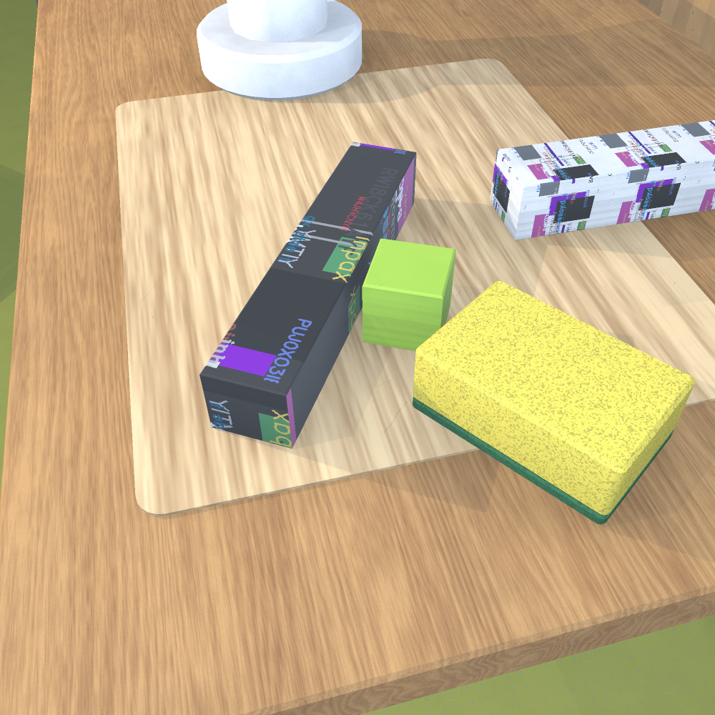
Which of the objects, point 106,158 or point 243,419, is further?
point 106,158

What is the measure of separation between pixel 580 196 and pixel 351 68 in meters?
0.244

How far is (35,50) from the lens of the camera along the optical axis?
2.166 ft

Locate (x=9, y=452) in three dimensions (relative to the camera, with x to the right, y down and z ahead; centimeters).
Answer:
(-16.0, 4.4, 35.1)

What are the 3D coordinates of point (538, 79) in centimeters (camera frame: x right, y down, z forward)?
(14.5, -22.3, 61.1)

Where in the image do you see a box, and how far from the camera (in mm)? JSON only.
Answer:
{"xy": [308, 299], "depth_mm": 364}

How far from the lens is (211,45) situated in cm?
57.8

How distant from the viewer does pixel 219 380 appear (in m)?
0.329

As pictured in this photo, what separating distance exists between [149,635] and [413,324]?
0.607 feet

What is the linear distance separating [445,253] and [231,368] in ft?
0.415

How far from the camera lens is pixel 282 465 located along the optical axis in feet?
1.122

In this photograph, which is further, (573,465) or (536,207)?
(536,207)

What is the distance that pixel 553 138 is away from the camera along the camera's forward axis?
0.542 m

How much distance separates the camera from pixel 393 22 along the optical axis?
0.693m

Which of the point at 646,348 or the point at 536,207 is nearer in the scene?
the point at 646,348

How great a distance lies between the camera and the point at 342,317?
0.381 meters

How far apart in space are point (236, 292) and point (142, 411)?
9.4cm

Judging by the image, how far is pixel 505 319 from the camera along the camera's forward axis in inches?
13.81
